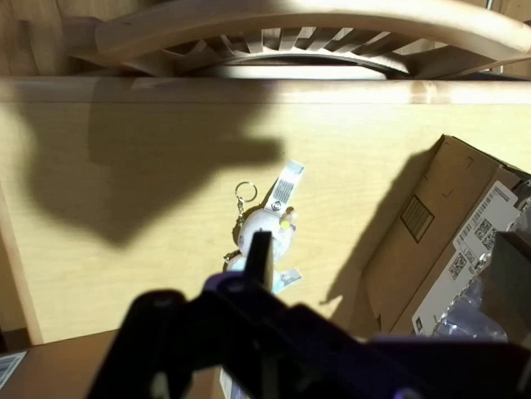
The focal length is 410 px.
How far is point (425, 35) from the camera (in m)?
0.399
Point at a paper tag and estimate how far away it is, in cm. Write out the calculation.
Location: (291, 175)
Endpoints: (273, 211), (296, 162)
Span in the image = √((296 - 273)² + (211 - 162)²) = 54 px
Real span ≈ 7.2 cm
Distance from the camera = focal length · real span / span in the image = 410 · 7.2 / 54 = 54.7 cm
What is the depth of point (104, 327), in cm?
58.1
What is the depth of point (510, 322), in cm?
50.9
